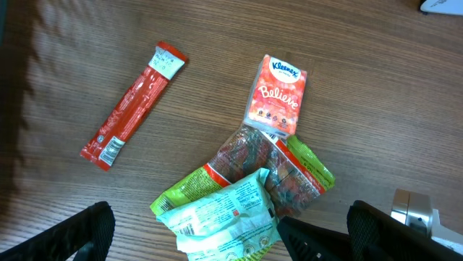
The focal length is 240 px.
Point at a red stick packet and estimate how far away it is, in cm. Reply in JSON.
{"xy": [100, 151], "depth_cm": 25.1}
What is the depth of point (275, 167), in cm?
25.8
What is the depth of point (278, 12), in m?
0.265
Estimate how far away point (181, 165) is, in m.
0.271
